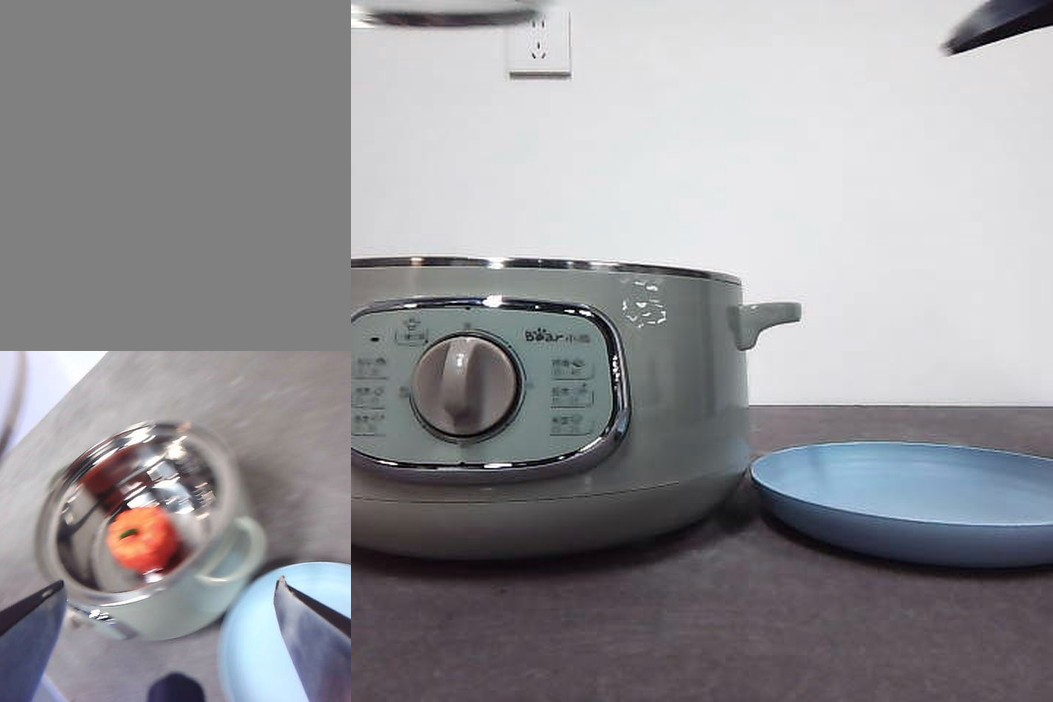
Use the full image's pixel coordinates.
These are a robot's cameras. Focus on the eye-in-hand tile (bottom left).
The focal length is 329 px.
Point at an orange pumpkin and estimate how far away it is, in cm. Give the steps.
Pixel: (144, 537)
Edge pixels: (127, 510), (158, 571)
Apparent size = √((158 - 127)² + (571 - 510)²) = 68 px
True size ≈ 8.0 cm
Distance from the camera = focal length × true size / apparent size = 329 × 8.0 / 68 = 38.7 cm
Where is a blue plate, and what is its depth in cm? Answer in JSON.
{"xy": [275, 644], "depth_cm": 35.2}
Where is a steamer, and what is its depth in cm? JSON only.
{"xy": [151, 615], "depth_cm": 31.3}
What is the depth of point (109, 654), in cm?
42.0
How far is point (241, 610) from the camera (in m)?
0.366
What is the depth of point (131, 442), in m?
0.423
